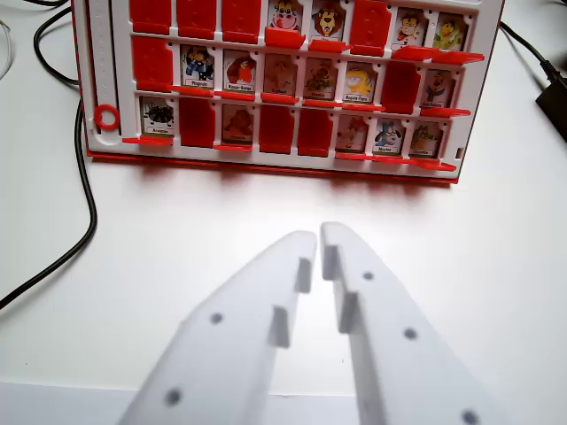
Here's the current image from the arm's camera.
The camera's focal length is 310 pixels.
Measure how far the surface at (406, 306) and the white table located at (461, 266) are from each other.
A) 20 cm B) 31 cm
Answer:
A
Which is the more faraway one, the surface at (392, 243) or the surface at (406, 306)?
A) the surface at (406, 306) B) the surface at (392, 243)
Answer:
B
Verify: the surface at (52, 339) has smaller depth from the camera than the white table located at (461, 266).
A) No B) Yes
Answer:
B
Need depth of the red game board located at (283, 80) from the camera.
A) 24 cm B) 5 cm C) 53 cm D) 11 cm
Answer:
A
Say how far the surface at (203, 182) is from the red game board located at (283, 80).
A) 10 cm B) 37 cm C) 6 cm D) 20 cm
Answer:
A
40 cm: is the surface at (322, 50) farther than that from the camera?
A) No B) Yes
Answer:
A
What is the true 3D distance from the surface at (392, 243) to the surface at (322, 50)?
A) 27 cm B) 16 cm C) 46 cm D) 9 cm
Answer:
B
